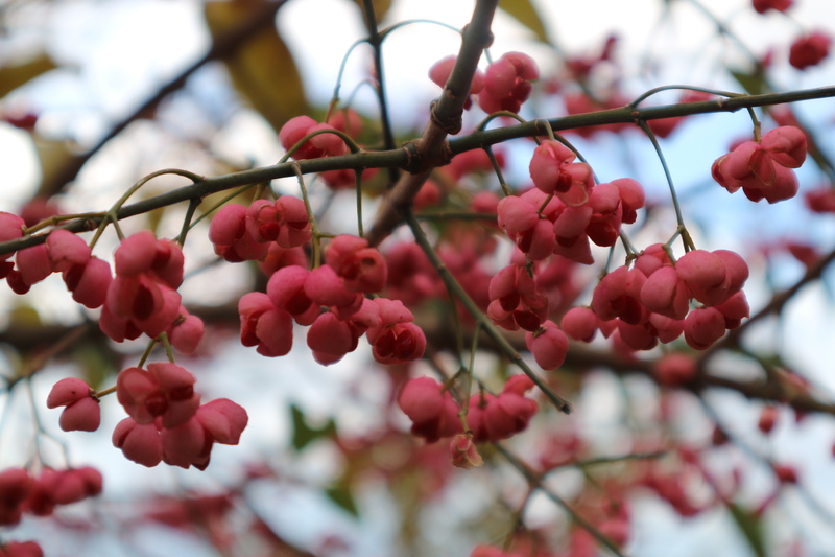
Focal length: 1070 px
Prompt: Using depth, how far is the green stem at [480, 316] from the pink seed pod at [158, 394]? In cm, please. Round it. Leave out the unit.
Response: 6

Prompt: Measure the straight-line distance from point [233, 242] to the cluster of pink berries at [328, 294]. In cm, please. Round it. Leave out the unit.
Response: 2

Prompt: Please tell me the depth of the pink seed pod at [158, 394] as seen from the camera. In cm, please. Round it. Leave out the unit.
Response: 14

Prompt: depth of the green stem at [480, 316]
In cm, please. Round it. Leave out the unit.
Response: 17

